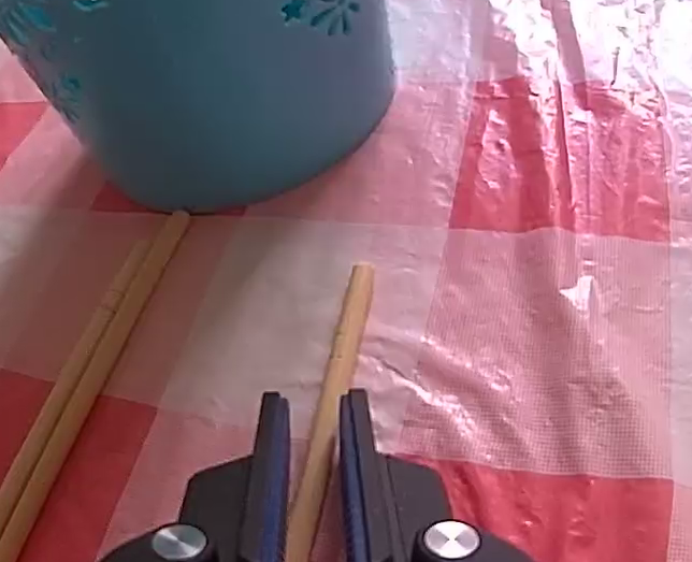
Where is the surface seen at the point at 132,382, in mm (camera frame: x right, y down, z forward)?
(-48, 23, 144)

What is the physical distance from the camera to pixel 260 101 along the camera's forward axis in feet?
0.48

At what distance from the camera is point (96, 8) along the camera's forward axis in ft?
0.38

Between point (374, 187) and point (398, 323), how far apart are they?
0.133ft

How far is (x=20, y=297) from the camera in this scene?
0.17m

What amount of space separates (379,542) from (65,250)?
5.23 inches

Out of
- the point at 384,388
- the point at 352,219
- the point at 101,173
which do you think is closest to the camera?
the point at 384,388

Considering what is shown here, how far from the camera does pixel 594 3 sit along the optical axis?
0.19 metres

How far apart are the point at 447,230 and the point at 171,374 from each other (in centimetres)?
7.1

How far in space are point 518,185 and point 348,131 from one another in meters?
0.04

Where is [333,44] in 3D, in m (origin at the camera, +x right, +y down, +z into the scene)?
(-0.003, -0.055, 0.147)

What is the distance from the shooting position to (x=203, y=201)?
166mm

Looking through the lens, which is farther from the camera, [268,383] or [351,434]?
[268,383]

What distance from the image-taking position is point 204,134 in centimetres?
14.8

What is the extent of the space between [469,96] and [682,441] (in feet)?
0.35

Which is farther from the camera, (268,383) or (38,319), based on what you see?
(38,319)

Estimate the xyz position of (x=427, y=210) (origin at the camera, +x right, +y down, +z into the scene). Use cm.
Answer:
(1.9, -1.7, 15.5)

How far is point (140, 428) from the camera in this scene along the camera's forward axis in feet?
0.45

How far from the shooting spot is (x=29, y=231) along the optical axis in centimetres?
18.3

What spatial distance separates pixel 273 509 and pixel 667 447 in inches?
2.80

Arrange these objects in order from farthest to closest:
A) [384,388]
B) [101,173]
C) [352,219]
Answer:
[101,173], [352,219], [384,388]

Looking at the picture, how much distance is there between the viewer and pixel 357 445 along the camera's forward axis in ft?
0.34

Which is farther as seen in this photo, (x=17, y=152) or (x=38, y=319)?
(x=17, y=152)
